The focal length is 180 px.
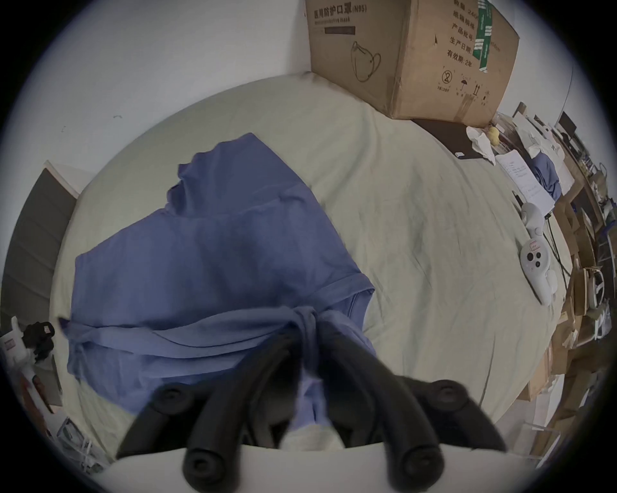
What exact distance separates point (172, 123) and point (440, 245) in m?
0.834

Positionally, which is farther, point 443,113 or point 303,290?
point 443,113

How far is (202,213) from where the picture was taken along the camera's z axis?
225 mm

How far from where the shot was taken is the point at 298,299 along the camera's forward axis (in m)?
0.165

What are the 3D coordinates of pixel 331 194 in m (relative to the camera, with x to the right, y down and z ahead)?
(0.030, -0.067, 0.224)

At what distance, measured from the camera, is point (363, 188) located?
0.745ft

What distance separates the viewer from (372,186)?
22.8cm

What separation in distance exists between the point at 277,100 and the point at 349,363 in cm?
56.8

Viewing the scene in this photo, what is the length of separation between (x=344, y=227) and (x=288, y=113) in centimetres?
32.7

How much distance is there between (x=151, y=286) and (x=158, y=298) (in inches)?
0.90

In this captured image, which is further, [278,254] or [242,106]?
[242,106]

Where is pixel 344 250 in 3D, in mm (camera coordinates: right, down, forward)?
(38, 4, 186)

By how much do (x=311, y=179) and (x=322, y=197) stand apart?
0.036 metres

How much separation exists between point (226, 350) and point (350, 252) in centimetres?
15.8

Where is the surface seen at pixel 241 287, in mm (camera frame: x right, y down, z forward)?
(-67, 40, 173)

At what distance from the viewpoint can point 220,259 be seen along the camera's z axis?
0.188 m

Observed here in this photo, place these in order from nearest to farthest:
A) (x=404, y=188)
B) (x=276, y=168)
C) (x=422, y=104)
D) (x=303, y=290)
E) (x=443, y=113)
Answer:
1. (x=303, y=290)
2. (x=404, y=188)
3. (x=276, y=168)
4. (x=422, y=104)
5. (x=443, y=113)

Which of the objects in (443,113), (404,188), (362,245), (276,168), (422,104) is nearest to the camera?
(362,245)

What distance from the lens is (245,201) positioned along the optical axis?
0.749ft

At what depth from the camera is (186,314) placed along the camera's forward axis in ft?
0.532

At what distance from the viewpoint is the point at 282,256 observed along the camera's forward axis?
187 mm

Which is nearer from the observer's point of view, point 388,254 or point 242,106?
point 388,254

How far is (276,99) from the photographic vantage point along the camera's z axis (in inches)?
15.71
